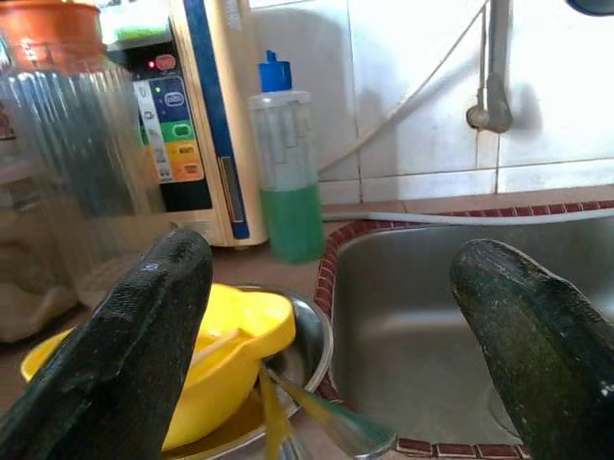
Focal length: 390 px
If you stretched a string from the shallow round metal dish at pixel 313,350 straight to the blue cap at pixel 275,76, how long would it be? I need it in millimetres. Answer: The distance is about 240 mm.
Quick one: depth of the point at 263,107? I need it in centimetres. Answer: Its depth is about 34.3 cm.
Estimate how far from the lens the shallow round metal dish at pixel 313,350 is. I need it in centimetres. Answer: Around 23.8 cm.
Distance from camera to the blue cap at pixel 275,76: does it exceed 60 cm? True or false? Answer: False.
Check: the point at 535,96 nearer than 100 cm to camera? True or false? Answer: True.
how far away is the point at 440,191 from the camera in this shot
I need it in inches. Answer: The point at 440,191 sits about 21.0 in away.
